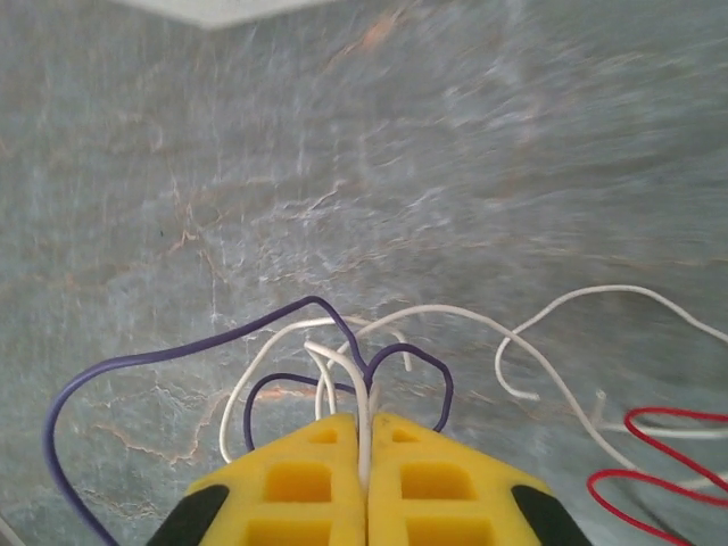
Q: What's the range from the camera to the spot at x=388, y=248 (cm)?
A: 19.2 centimetres
Q: Give me the depth of the spot at x=155, y=406. [cm]
A: 25.6 centimetres
Q: please estimate depth for the spot at x=458, y=487
[cm]
A: 7.1 centimetres
Q: How far away from the viewer does the spot at x=327, y=446 sit (cm)?
A: 7.6 centimetres
Q: Which is farther from the spot the photo was taken from, the spot at x=154, y=185 or the spot at x=600, y=341?
A: The spot at x=154, y=185
